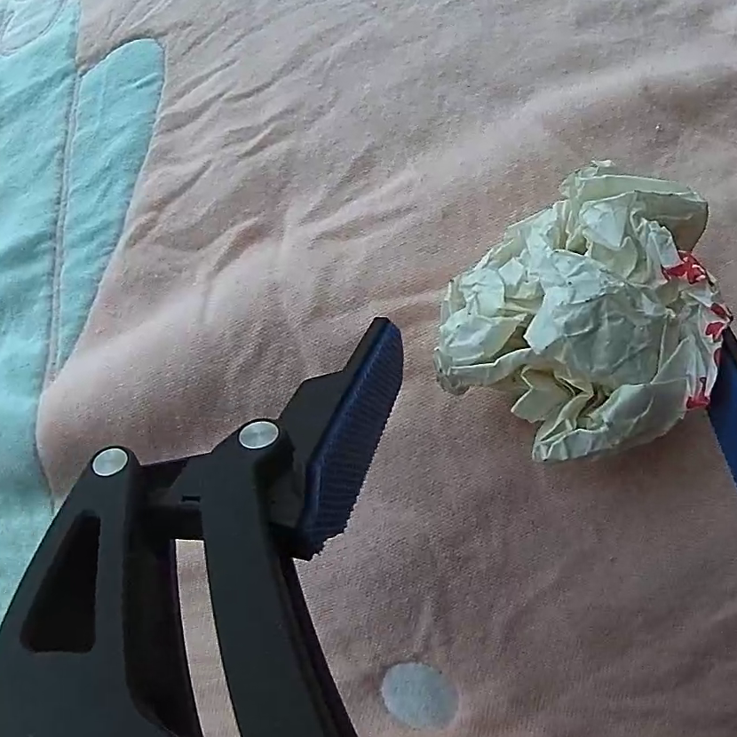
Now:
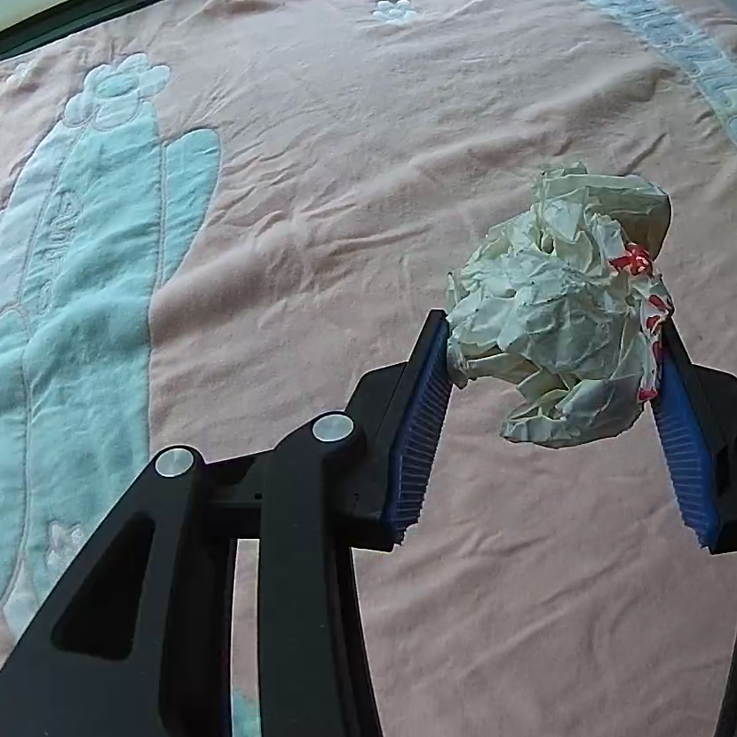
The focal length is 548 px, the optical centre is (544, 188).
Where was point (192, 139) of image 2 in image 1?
[121, 60]
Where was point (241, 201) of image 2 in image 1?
[185, 191]
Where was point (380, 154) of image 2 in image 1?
[466, 88]
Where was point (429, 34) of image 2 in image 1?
out of view
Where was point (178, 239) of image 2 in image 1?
[82, 271]
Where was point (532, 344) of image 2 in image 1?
moved
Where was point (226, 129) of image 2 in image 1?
[178, 36]
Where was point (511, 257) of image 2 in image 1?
moved
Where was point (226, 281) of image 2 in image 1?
[156, 386]
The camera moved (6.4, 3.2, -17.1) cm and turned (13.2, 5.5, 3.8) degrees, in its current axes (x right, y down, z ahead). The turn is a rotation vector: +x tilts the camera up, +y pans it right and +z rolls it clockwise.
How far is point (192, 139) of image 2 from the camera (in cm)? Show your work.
In image 1: (121, 60)
Lens distortion: too large to triangulate
Depth by eye: about 32.0 cm
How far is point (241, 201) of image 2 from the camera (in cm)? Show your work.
In image 1: (185, 191)
Lens distortion: too large to triangulate
Depth by eye: about 29.6 cm
